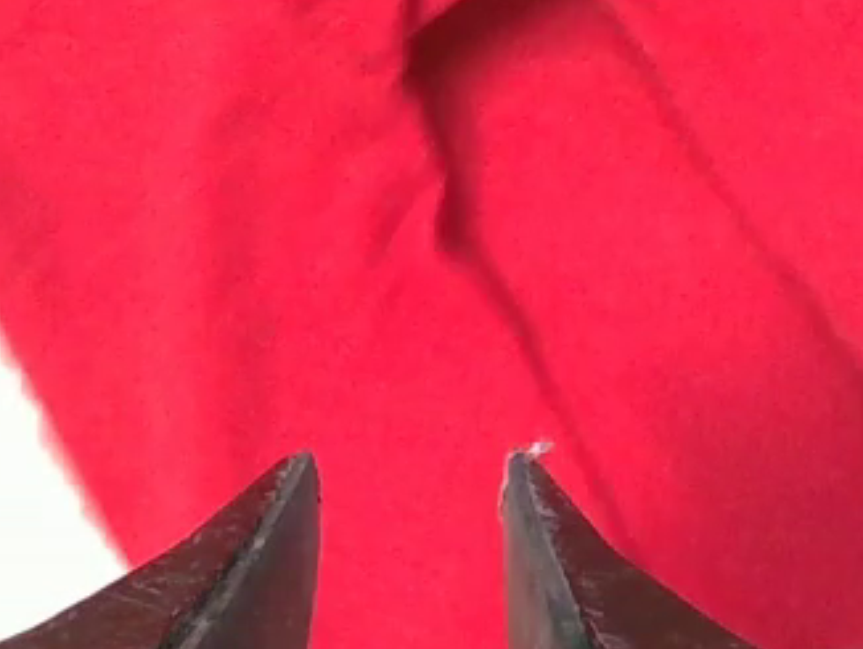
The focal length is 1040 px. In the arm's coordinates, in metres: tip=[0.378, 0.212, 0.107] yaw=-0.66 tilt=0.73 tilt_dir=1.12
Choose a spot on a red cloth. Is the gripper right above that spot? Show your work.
Red cloth: at (821, 184)
Where the gripper would land: (498, 368)
Gap right in the picture ≈ 0.067 m
Gap up in the picture ≈ 0.041 m
Picture right, in the arm's axes = (cos(yaw), sin(yaw)) = (cos(-0.66), sin(-0.66)) = (0.790, -0.613)
Picture up, in the arm's axes = (-sin(yaw), cos(yaw)) = (0.613, 0.790)
Move = gap right · picture right + gap up · picture up = 0.067 · (0.790, -0.613) + 0.041 · (0.613, 0.790) = (0.078, -0.009) m
New position = tip + move = (0.378, 0.212) + (0.078, -0.009) = (0.456, 0.203) m
Length of the move = √(0.078² + (-0.009)²) = 0.079 m
Lined up (within 0.02 m)? 0.079 ≥ 0.02, so no
